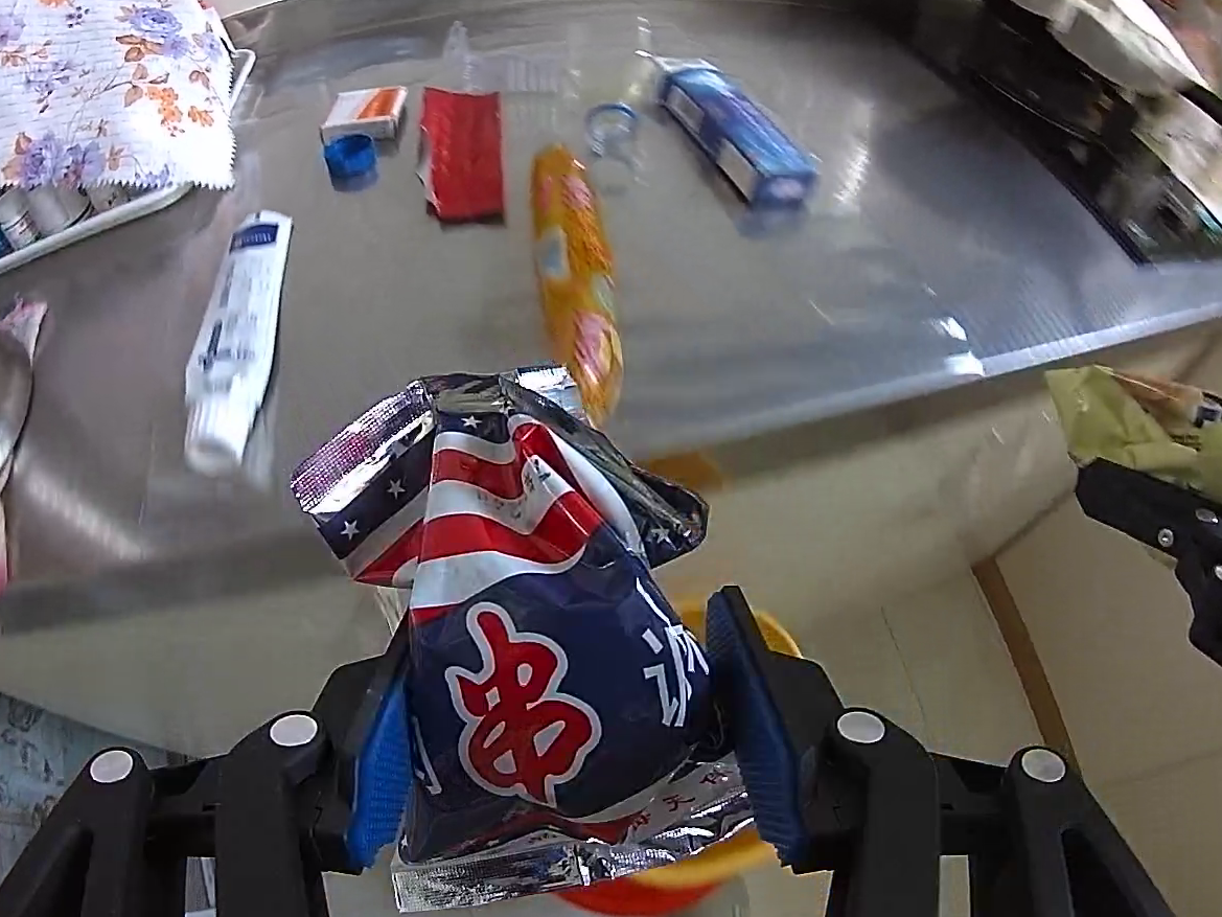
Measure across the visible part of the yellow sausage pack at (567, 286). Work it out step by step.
Real span ≈ 3.1 cm
Edge pixels: (539, 290), (612, 280)
Span in pixels = √((612 - 539)² + (290 - 280)²) = 74 px
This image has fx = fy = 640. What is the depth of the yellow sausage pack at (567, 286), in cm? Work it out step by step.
Depth = focal length · real span / span in pixels = 640 · 3.1 / 74 = 26.8 cm
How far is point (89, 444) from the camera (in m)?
0.24
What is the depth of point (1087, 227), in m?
0.36
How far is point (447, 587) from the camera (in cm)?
8.7
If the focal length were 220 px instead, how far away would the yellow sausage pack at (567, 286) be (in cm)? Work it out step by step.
Depth = focal length · real span / span in pixels = 220 · 3.1 / 74 = 9.2 cm
